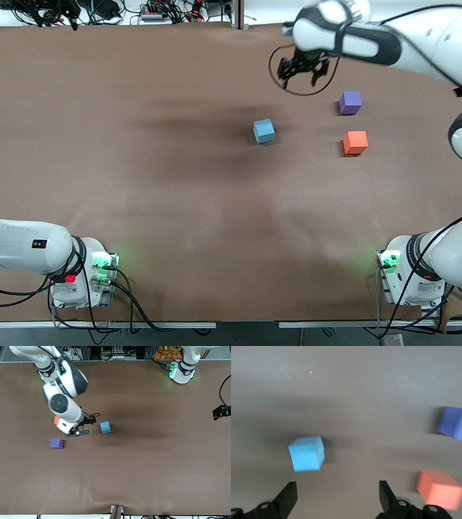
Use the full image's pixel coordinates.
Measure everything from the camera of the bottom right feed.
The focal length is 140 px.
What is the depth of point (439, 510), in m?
0.093
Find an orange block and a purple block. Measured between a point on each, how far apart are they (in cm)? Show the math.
Orange block: at (439, 489), depth ~ 30.4 cm
Purple block: at (451, 422), depth ~ 28.3 cm
Gap in the image plane ~ 14.6 cm
Depth gap = 30.4 - 28.3 = 2.1 cm
Distance = sqrt(gap in the image plane**2 + depth gap**2) = sqrt(14.6**2 + 2.1**2) = 14.8 cm
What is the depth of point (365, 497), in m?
0.394
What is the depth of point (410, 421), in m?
0.324
